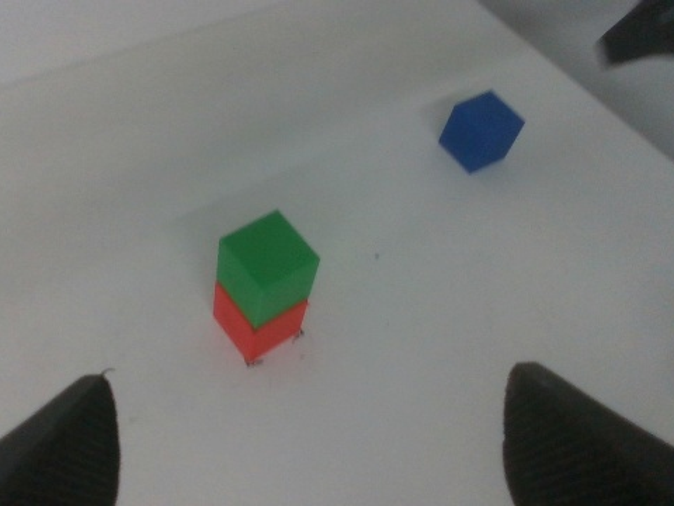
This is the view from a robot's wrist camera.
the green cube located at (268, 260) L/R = left
